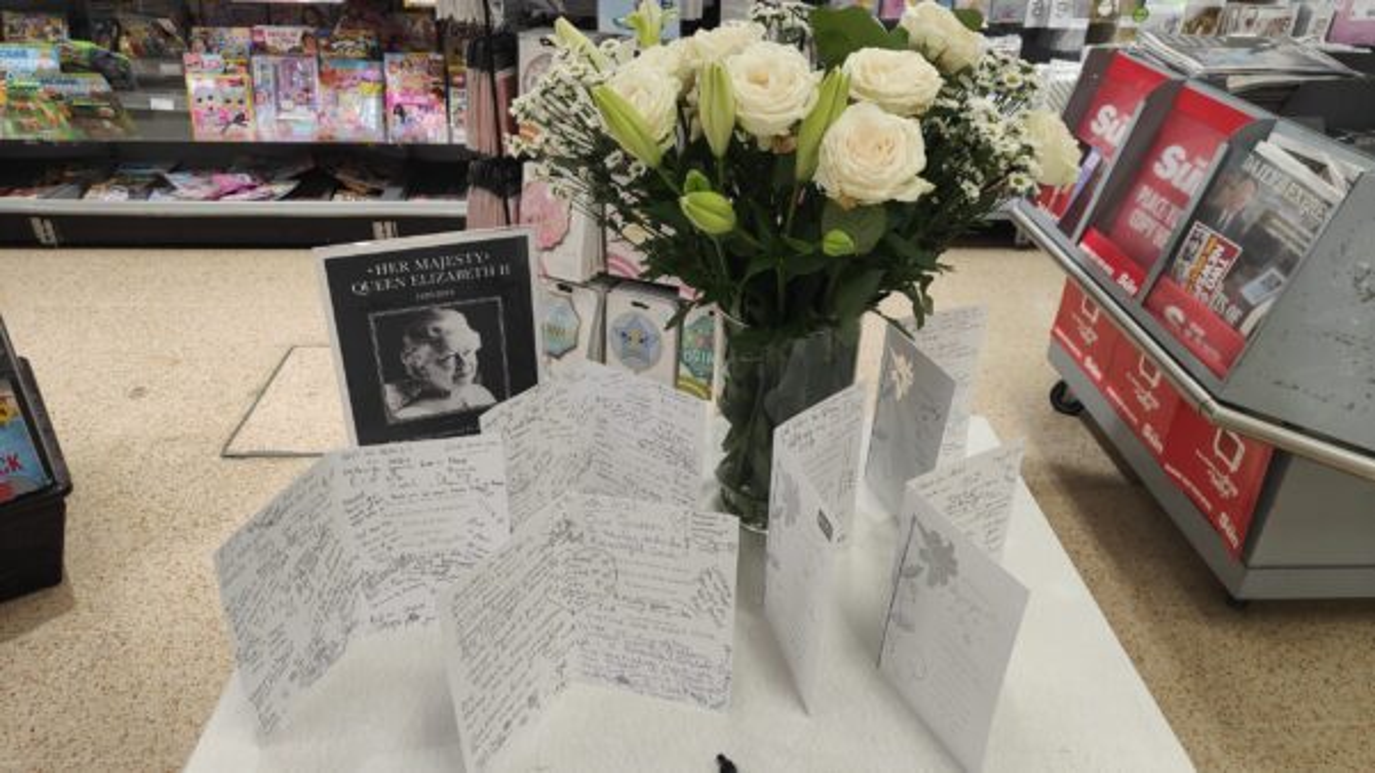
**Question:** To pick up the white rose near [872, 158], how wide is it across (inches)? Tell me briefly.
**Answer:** It measures about 3.4in.

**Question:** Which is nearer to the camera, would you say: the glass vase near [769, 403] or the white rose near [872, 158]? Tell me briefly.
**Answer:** The white rose, it seems.

